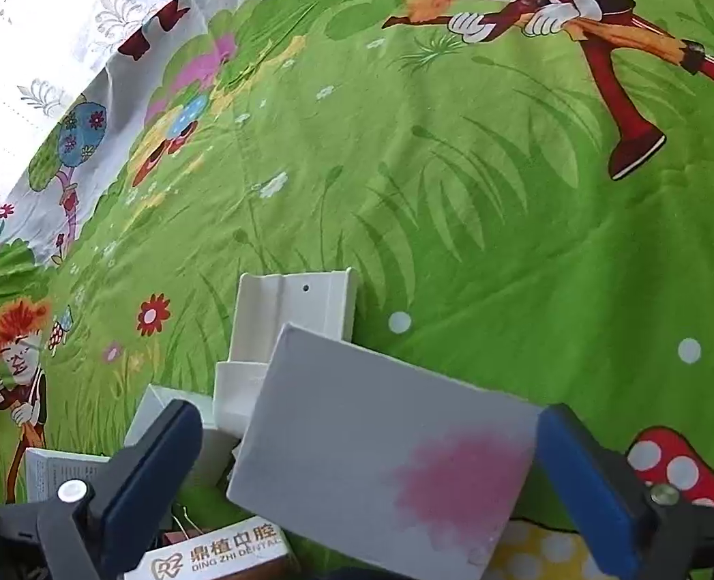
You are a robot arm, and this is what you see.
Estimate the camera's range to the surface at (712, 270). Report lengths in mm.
120 mm.
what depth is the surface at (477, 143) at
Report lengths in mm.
191 mm.
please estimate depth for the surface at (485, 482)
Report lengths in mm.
112 mm.
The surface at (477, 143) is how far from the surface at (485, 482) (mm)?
153 mm.
